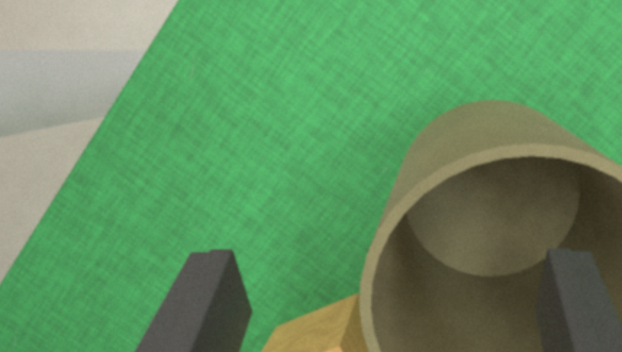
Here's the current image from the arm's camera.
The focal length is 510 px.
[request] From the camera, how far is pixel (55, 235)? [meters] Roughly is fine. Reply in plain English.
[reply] Its depth is about 0.29 metres.
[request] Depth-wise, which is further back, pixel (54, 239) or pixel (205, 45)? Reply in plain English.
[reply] Pixel (54, 239) is the farther one.
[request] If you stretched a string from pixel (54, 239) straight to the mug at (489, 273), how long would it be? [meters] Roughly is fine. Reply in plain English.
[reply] Just about 0.21 metres.
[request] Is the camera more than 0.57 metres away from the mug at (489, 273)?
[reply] nope
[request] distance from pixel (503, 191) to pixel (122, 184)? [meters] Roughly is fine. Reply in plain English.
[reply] About 0.18 metres.
